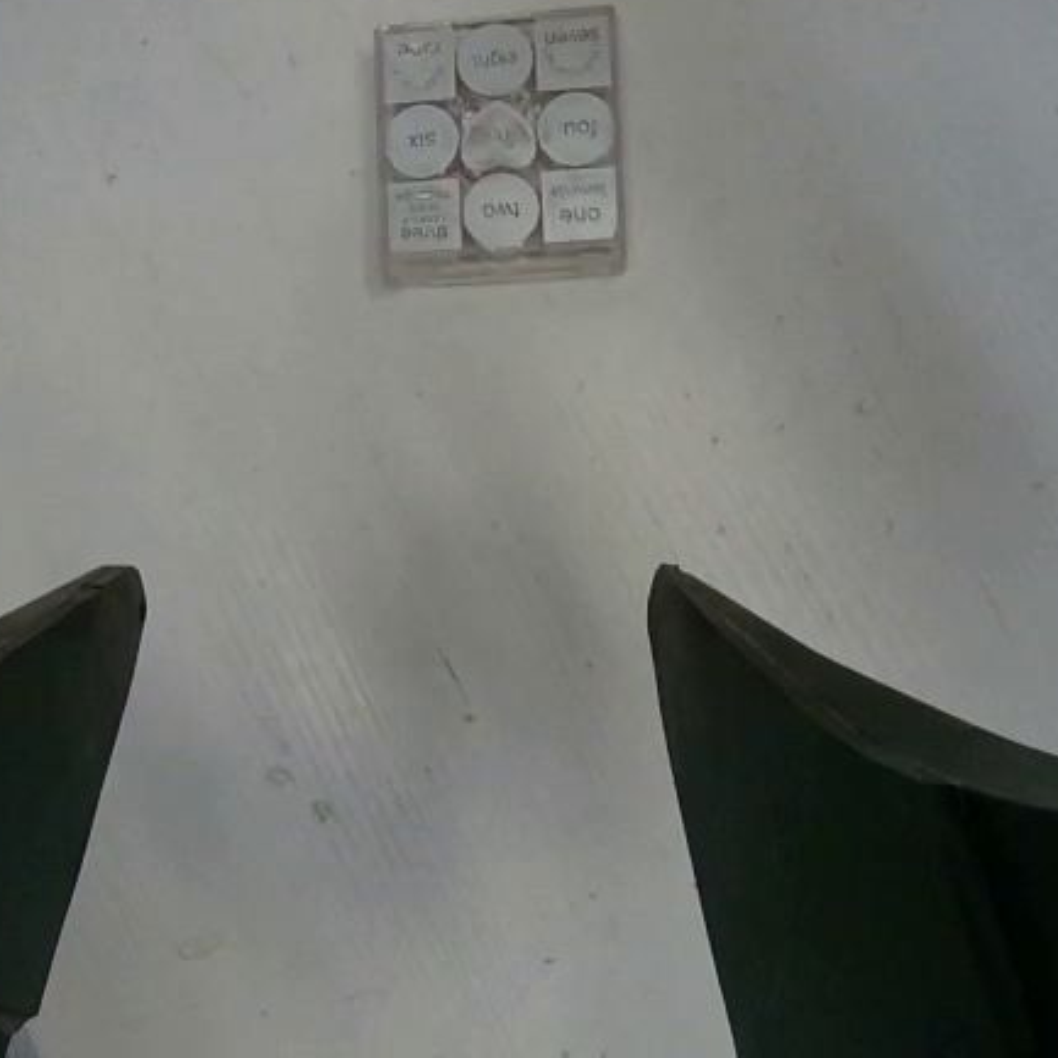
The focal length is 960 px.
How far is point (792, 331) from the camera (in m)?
0.25
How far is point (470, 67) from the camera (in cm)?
25.9
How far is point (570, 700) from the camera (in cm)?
25.4
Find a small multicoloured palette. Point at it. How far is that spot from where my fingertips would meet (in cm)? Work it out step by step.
Where the fingertips would meet: at (392, 593), depth: about 14.9 cm
Small multicoloured palette: at (499, 111), depth: about 25.6 cm
Ahead = object depth - fingertip depth = 25.6 - 14.9 = 10.7 cm
Right of the fingertips: about 2.4 cm
Down from the fingertips: about -11.7 cm
Distance = sqrt(ahead^2 + right^2 + down^2) = sqrt(10.7^2 + 2.4^2 + (-11.7)^2) = 16.0 cm
